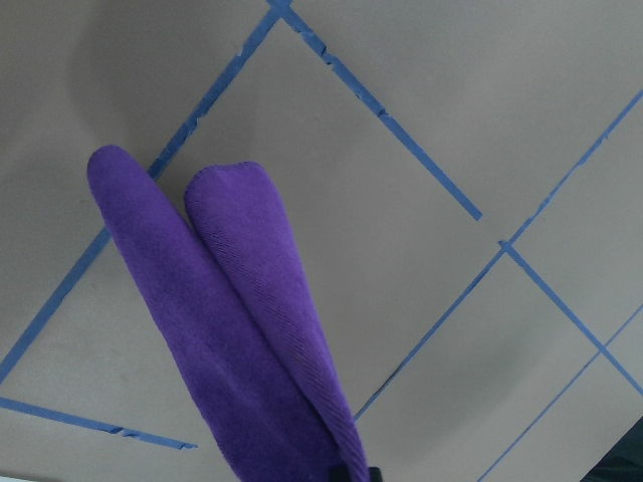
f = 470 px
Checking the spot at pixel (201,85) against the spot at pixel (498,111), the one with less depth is the spot at pixel (201,85).
